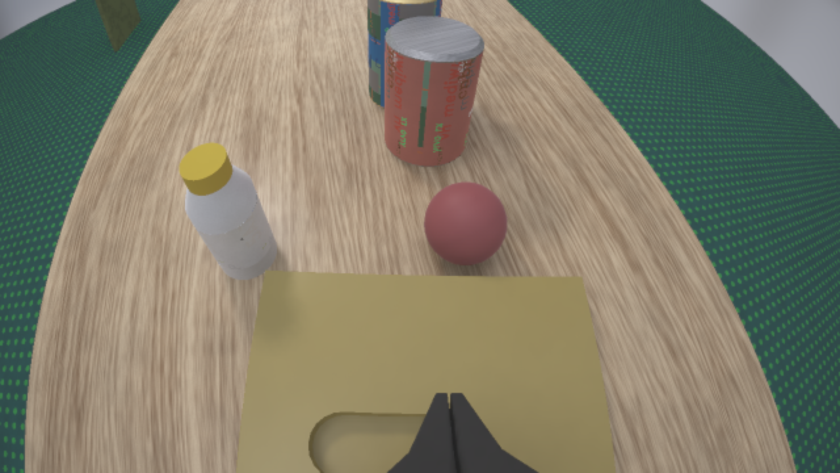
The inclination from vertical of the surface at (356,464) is 90°.
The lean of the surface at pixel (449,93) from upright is 0°.
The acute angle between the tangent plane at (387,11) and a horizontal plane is 90°.
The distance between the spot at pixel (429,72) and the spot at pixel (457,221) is 4.1 in.
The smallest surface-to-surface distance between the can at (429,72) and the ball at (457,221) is 2.0 in.
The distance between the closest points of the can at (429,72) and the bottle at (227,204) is 4.8 in.
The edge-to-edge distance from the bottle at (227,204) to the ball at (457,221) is 4.2 in.
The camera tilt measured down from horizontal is 55°.
